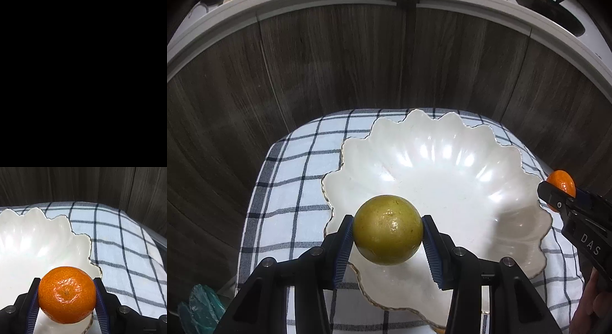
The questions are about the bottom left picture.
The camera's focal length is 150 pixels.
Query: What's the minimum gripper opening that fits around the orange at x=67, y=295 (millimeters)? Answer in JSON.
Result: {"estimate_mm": 39}
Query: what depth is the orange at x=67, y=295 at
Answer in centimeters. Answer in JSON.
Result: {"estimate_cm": 9.0}
